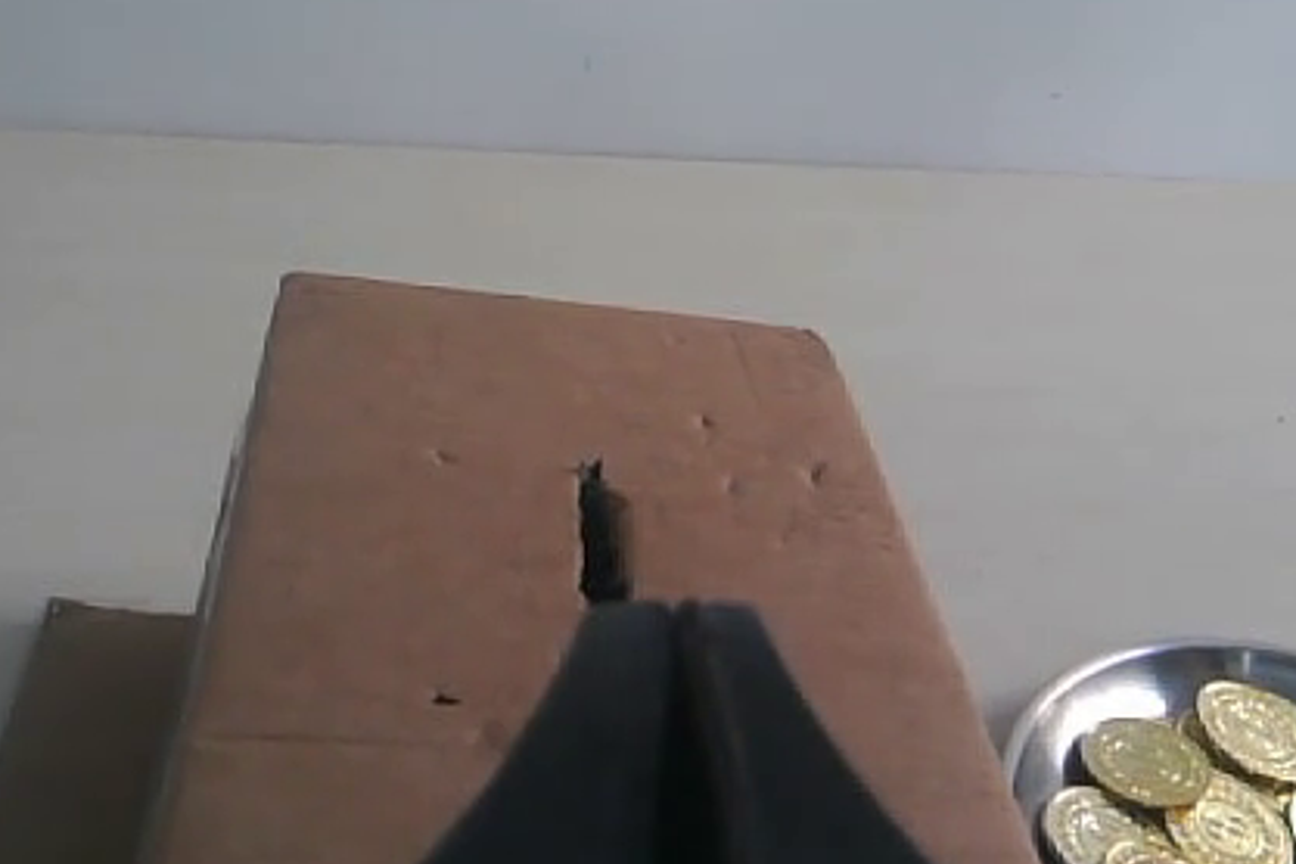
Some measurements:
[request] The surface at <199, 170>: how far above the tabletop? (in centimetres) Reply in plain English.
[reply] Measured up from the tabletop, the surface at <199, 170> is at 0 cm.
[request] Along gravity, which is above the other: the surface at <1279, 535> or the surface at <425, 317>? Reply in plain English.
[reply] Of the surface at <1279, 535> and the surface at <425, 317>, the surface at <425, 317> is higher.
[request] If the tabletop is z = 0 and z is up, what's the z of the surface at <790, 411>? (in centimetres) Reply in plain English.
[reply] Measured up from the tabletop, the surface at <790, 411> is at 11 cm.
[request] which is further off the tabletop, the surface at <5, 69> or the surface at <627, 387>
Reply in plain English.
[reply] Of the surface at <5, 69> and the surface at <627, 387>, the surface at <627, 387> is higher.
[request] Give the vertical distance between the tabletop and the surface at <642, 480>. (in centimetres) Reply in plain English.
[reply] Measured up from the tabletop, the surface at <642, 480> is at 11 cm.
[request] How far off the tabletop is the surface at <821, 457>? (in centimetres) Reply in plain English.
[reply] The surface at <821, 457> is 11 cm above the tabletop.
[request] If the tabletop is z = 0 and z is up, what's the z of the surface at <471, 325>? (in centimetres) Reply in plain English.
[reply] Relative to the tabletop, the height of the surface at <471, 325> is 11 cm.
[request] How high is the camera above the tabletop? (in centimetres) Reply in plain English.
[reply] The camera is 28 cm above the tabletop.
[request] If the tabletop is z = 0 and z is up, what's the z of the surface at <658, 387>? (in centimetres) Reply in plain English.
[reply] Measured up from the tabletop, the surface at <658, 387> is at 11 cm.
